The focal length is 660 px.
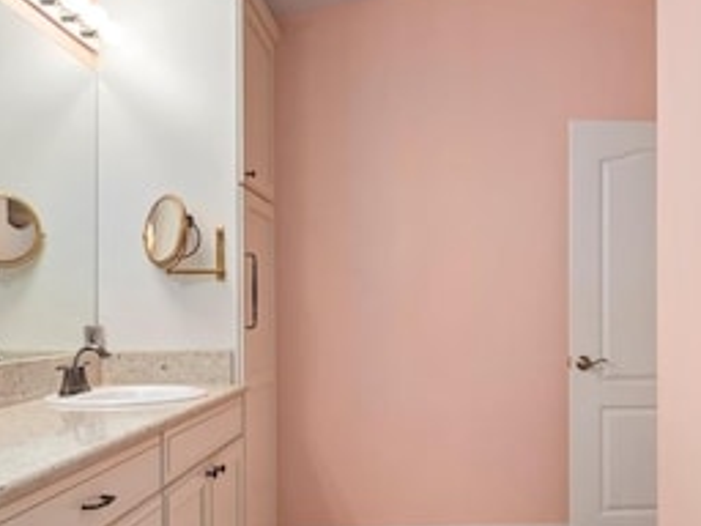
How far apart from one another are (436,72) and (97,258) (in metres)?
1.72

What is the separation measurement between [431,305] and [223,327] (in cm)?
101

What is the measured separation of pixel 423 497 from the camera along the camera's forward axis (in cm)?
305

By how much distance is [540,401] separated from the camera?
303 cm

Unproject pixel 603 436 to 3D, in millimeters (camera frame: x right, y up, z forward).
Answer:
(1173, -799, 2793)

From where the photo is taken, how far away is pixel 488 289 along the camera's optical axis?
3.12m

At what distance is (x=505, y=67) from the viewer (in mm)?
3208

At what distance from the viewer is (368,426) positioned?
10.3 feet

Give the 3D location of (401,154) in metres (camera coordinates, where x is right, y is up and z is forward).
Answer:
(0.29, 0.50, 3.24)

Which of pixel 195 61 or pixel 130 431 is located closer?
pixel 130 431

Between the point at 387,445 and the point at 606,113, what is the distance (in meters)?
1.92

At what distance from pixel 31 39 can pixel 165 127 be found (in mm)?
469

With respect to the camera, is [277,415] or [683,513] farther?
[277,415]

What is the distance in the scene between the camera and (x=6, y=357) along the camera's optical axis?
7.16ft

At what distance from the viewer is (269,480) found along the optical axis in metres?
2.92

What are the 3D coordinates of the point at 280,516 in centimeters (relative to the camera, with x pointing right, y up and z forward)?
(-29, -121, 313)

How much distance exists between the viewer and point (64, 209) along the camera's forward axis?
2.58 meters

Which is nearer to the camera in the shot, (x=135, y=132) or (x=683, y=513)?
(x=683, y=513)

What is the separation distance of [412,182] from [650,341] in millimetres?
1349

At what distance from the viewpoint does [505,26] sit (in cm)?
323

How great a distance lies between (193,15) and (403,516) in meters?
2.30
